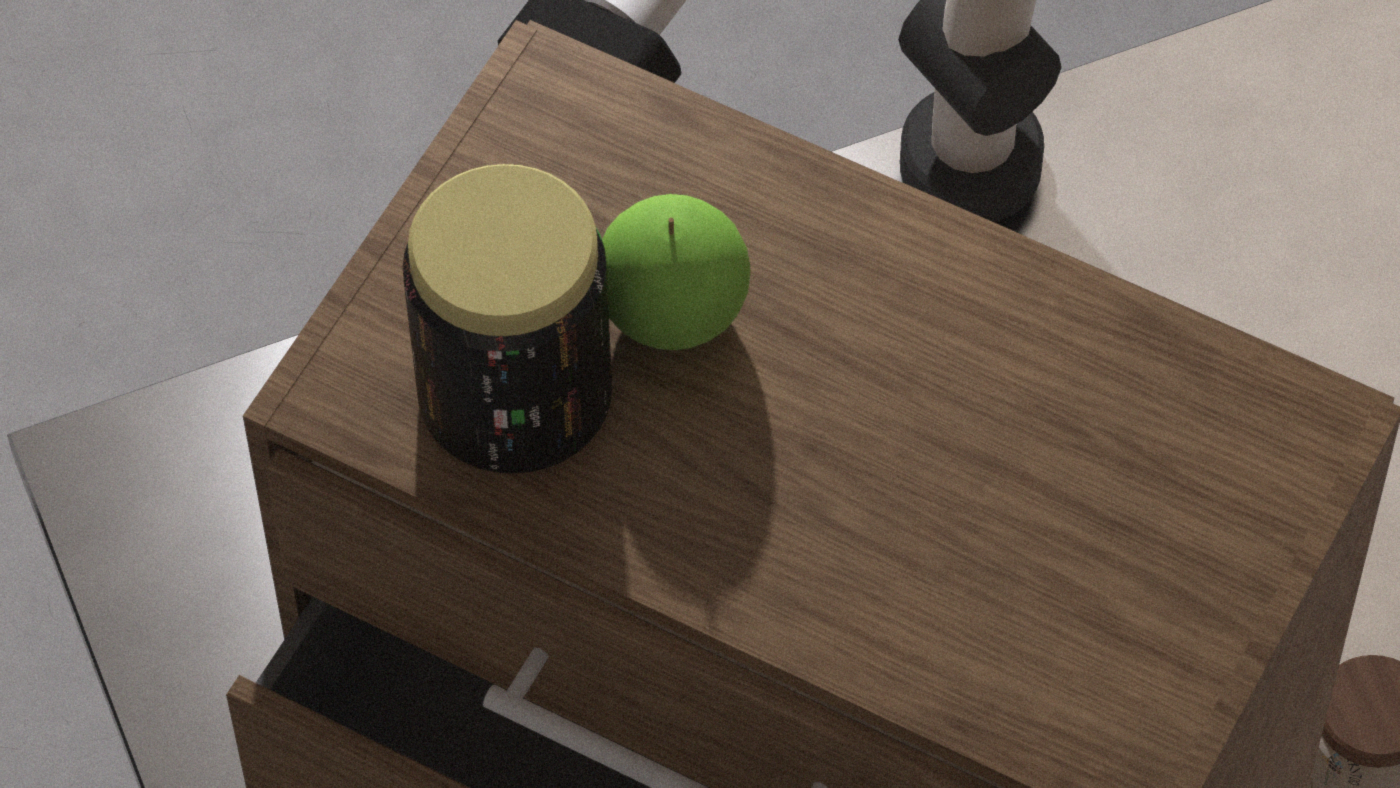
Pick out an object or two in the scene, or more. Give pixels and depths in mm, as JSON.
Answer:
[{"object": "jar", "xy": [508, 318], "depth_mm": 1855}]

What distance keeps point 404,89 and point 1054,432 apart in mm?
1948

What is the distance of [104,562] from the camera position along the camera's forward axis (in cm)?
266.9

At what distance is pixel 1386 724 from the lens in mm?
2469

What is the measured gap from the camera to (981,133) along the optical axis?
270.2 cm

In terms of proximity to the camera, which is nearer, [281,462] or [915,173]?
[281,462]

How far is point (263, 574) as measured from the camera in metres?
2.66

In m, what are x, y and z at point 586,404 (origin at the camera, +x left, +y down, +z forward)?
(0.050, 0.005, 1.936)

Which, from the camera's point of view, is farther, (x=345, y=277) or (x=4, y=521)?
(x=4, y=521)

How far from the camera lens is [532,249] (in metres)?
1.87

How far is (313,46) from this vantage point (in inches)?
152.69

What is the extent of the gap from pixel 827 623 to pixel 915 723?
6.2 cm

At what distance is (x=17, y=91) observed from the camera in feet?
12.65

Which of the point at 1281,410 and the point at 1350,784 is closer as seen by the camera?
the point at 1281,410

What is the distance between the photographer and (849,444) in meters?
1.97

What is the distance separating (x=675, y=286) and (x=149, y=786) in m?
0.77

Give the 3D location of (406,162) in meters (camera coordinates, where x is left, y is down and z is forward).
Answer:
(0.255, -0.201, 3.813)

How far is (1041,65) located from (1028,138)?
109mm
